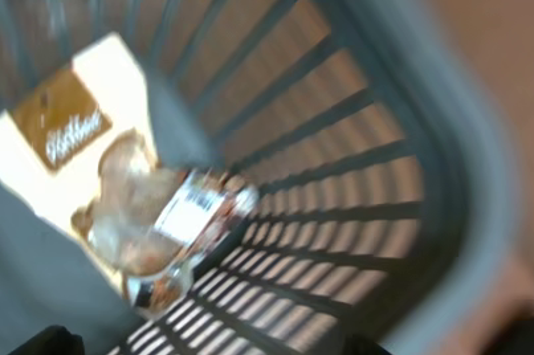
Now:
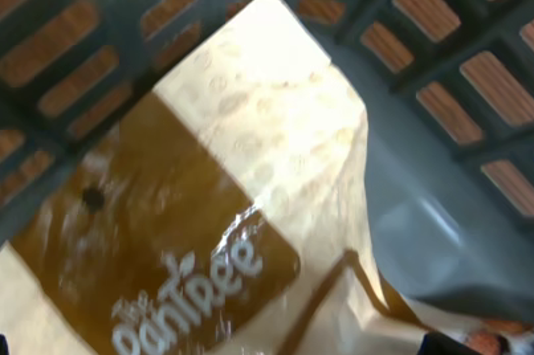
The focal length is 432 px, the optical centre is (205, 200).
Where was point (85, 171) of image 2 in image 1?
[39, 89]
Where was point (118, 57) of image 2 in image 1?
[60, 47]
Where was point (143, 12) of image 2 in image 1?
[71, 34]
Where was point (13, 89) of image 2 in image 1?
[27, 49]
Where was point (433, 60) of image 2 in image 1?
[174, 67]
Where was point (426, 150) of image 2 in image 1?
[179, 105]
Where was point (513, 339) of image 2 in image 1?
[191, 167]
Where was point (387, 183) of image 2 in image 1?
[164, 117]
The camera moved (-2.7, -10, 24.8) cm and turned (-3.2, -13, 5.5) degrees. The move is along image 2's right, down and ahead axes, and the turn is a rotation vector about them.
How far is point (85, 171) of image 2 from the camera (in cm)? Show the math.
Match in image 1: (39, 89)
Lens distortion: small
With the camera's turn undone = (39, 89) rotated by (3.2, 13, -5.5) degrees = (132, 82)
Shift in y = 82 - 171 = -89 px
Pixels from centre = 82 - 200 = -118 px
Depth = (focal length · move down - pixels from centre · move ahead) / shift = (432 · (-10) - (-118) · 24.8) / (-89) = (-4320 - (-2926.4)) / (-89) = -1393.6 / (-89) = 15.7 cm
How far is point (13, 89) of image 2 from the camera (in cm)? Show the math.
Match in image 1: (27, 49)
Lens distortion: small
With the camera's turn undone = (27, 49) rotated by (3.2, 13, -5.5) degrees = (117, 45)
Shift in x = 117 - 13 = 104 px
Pixels from centre = 117 - 205 = -88 px
Depth = (focal length · move right - pixels from centre · move ahead) / shift = (432 · (-2.7) - (-88) · 24.8) / 104 = (-1166.4 - (-2182.4)) / 104 = 1016 / 104 = 9.8 cm
